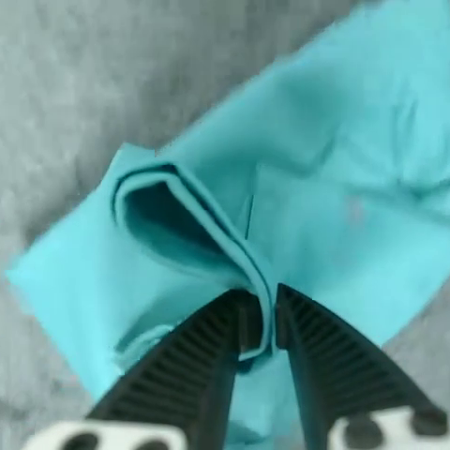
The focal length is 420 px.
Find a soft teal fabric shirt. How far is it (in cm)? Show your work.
Location: (365, 178)
Opposite edges: (199, 121), (398, 332)
Size in the image = √((398 − 199)² + (332 − 121)²) = 290 px
Real size ≈ 12.0 cm
Distance = focal length × real size / size in the image = 420 × 12.0 / 290 = 17.4 cm
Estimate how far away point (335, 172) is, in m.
0.174
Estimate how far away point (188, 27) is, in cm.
18.1
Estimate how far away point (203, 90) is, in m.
0.185
